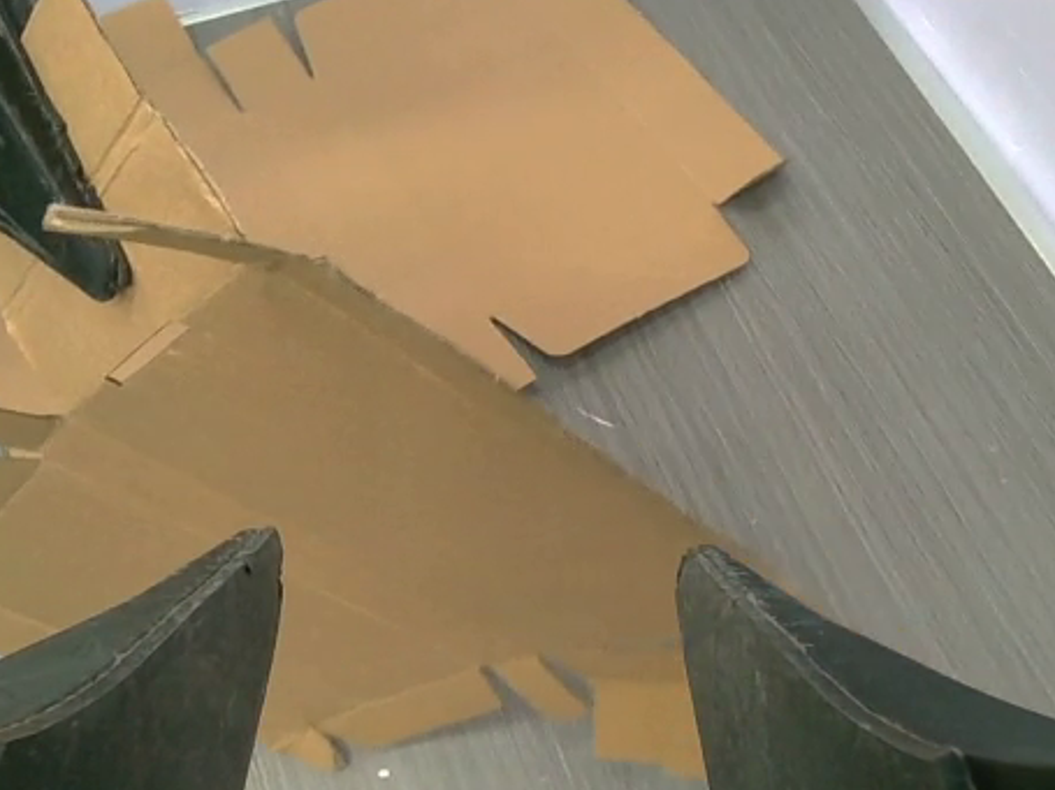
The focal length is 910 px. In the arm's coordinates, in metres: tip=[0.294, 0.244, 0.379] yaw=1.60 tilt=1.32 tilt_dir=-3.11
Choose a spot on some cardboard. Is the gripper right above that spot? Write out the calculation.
Cardboard: pixel (328, 401)
Going straight down, the gripper lands at: (479, 776)
Gap right in the picture ≈ -0.036 m
Gap up in the picture ≈ 0.053 m
Picture right, in the arm's axes = (cos(yaw), sin(yaw)) = (cos(1.60), sin(1.60)) = (-0.029, 1.000)
Picture up, in the arm's axes = (-sin(yaw), cos(yaw)) = (-1.000, -0.029)
Move = gap right × picture right + gap up × picture up = -0.036 × (-0.029, 1.000) + 0.053 × (-1.000, -0.029) = (-0.052, -0.038) m
Goal = tip + move = (0.294, 0.244) + (-0.052, -0.038) = (0.242, 0.206) m
Distance to move = √((-0.052)² + (-0.038)²) = 0.064 m
Lined up (within 0.02 m)? 0.064 ≥ 0.02, so no
